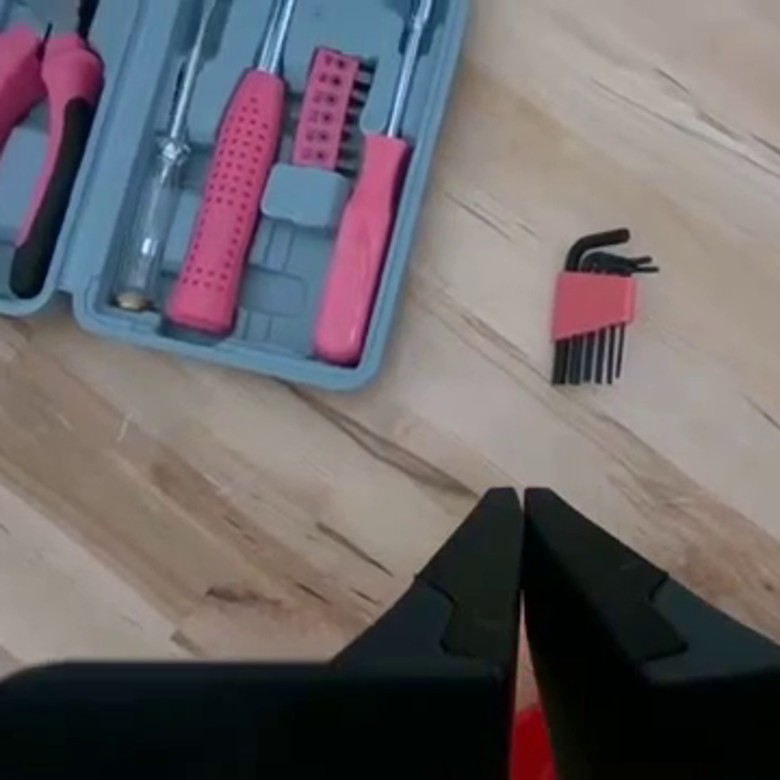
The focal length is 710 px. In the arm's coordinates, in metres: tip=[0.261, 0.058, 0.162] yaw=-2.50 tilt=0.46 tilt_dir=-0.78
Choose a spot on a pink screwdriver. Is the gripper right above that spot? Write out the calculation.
Pink screwdriver: at (202, 306)
Spot straight below the gripper: (511, 482)
Offset right in the picture ≈ -0.117 m
Offset up in the picture ≈ 0.067 m
Picture right, in the arm's axes = (cos(yaw), sin(yaw)) = (cos(-2.50), sin(-2.50)) = (-0.801, -0.598)
Picture up, in the arm's axes = (-sin(yaw), cos(yaw)) = (0.598, -0.801)
Move = offset right · picture right + offset up · picture up = -0.117 · (-0.801, -0.598) + 0.067 · (0.598, -0.801) = (0.134, 0.016) m
New position = tip + move = (0.261, 0.058) + (0.134, 0.016) = (0.395, 0.074) m
Length of the move = √(0.134² + 0.016²) = 0.135 m
Lined up (within 0.02 m)? 0.135 ≥ 0.02, so no
